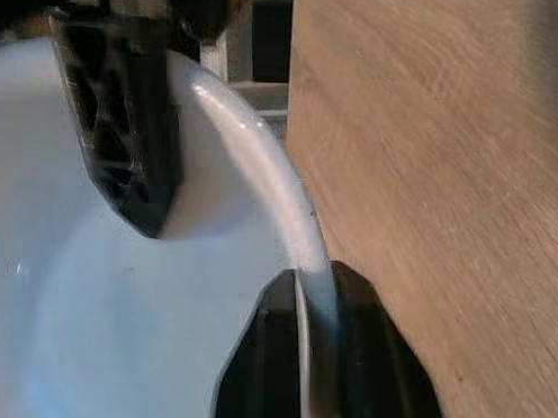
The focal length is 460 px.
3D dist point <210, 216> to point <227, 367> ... 52 mm
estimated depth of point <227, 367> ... 72 mm
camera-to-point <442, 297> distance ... 235 mm
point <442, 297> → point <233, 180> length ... 168 mm
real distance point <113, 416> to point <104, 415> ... 3 mm
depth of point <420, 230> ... 249 mm
